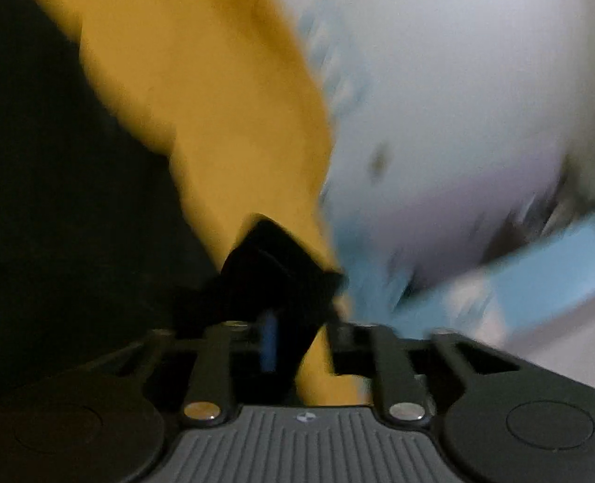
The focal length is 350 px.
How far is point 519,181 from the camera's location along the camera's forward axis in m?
1.705

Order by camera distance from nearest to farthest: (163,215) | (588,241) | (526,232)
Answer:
(163,215) → (588,241) → (526,232)

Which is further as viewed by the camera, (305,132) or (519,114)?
(519,114)

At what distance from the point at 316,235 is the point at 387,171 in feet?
4.250

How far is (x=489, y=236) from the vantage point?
199.8 centimetres

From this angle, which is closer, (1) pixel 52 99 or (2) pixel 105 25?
(1) pixel 52 99

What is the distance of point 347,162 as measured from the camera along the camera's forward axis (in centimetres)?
207.8

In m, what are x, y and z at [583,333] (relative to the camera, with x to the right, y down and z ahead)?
(1.802, 0.616, 1.601)

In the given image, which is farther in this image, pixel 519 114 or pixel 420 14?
pixel 519 114

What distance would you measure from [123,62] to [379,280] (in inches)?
72.24

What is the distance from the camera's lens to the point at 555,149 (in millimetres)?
1546

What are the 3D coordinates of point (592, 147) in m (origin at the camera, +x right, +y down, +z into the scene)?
(2.370, -0.716, 1.971)

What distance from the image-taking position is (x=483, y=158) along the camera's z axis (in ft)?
6.673

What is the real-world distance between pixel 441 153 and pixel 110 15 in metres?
2.073

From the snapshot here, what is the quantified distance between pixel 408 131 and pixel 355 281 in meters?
0.956

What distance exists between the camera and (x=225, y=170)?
0.518 m

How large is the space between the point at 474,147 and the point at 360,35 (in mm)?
1038

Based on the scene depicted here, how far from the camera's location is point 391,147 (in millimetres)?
2009

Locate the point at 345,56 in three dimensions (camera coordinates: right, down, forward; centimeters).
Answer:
(24.6, -95.4, 161.3)

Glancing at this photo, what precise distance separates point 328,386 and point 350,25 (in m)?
1.643

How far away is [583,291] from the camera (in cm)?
129.4

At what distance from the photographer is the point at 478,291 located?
5.236 feet

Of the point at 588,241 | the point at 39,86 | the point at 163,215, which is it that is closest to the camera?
the point at 39,86
